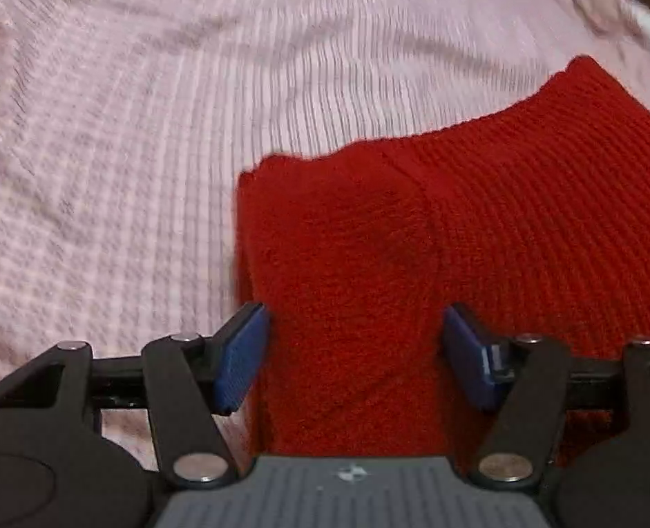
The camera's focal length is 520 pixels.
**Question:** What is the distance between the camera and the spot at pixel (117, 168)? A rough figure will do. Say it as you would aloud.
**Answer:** Twenty-five centimetres.

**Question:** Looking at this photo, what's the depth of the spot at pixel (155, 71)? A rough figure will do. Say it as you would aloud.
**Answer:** Thirty centimetres.

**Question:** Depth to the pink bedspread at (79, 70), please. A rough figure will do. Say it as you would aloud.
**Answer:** Twenty-seven centimetres.

